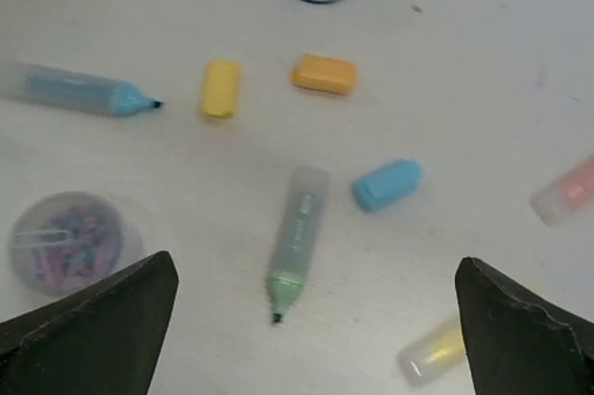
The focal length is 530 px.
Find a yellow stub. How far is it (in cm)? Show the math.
Position in the image: (323, 74)
Edges: (294, 69), (357, 80)
Span in pixels = sqrt((357 - 294)**2 + (80 - 69)**2) = 64 px
True span ~ 4.4 cm
Depth = focal length * true span / span in pixels = 530 * 4.4 / 64 = 36.4 cm
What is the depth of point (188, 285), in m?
0.330
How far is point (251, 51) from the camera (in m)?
0.384
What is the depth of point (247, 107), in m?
0.371
